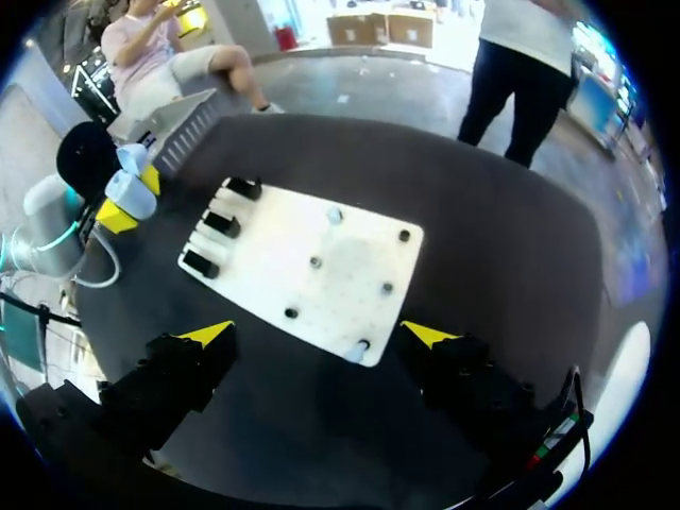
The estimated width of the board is 15.9 centimetres.
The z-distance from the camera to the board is 24.3 centimetres.
